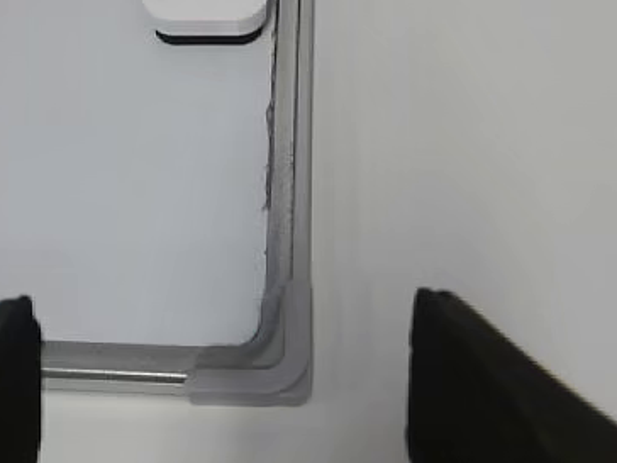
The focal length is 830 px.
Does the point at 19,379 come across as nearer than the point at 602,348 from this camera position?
Yes

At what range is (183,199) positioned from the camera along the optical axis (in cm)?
36.0

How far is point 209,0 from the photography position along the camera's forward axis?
15.04 inches

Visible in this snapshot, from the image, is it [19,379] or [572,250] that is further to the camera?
[572,250]

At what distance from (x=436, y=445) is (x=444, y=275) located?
0.24 m

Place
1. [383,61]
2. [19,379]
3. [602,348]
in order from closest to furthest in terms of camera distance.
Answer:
[19,379], [602,348], [383,61]

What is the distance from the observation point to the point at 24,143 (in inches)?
14.80

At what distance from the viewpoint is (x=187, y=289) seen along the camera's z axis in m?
0.34

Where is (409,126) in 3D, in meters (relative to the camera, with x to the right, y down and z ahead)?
(0.046, -0.048, 0.384)

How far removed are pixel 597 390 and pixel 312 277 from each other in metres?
0.12

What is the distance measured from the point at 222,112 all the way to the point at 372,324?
11.9 centimetres

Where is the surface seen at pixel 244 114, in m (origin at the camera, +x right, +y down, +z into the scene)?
(-0.029, -0.054, 0.380)

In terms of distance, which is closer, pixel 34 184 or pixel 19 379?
pixel 19 379

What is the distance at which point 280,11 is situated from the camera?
409mm

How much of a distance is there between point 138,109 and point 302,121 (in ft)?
0.25

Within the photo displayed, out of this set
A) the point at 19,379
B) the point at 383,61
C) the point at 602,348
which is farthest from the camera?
the point at 383,61

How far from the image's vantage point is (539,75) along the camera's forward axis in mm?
398

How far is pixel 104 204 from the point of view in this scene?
36.1cm

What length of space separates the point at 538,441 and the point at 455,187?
0.29m

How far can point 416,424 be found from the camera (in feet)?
0.40

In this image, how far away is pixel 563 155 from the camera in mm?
378

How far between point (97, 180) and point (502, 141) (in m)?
0.18

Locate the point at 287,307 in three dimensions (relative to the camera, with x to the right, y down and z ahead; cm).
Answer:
(-0.9, 3.0, 33.4)
